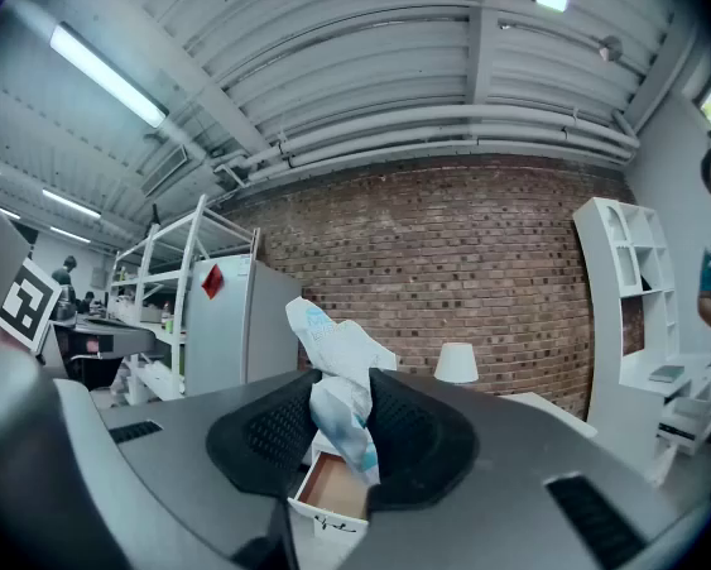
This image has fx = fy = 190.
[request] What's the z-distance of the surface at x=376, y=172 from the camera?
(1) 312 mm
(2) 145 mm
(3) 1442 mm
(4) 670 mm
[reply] 3
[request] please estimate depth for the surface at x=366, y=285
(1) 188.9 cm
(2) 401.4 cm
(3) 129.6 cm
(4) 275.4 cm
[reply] 3
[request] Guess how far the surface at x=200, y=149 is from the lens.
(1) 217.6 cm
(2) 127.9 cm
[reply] 2
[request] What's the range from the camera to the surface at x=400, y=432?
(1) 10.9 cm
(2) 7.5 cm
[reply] 2
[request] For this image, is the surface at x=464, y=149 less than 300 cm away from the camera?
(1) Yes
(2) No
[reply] 1
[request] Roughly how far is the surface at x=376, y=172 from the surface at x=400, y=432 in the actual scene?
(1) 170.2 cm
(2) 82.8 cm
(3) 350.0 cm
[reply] 1
